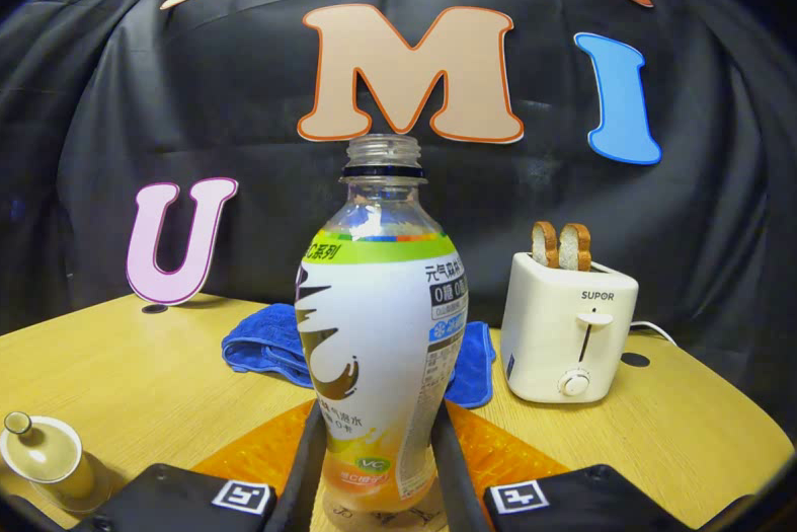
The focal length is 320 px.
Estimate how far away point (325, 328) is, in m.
0.10
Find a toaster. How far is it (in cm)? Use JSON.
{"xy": [568, 311], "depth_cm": 28.6}
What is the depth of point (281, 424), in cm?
11.6
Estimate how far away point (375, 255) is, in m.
0.09
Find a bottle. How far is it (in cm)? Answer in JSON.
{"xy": [379, 306], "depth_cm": 9.2}
